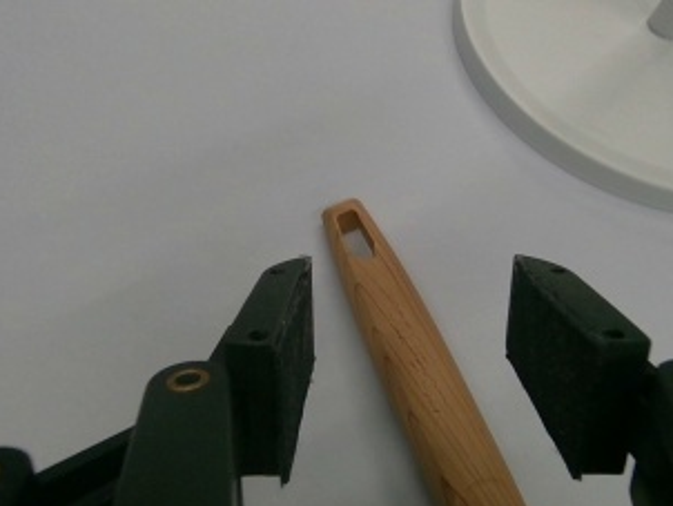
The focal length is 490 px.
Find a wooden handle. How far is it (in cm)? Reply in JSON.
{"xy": [471, 484], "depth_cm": 12.8}
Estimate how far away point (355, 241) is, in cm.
17.9
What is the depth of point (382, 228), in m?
0.187
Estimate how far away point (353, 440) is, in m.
0.152
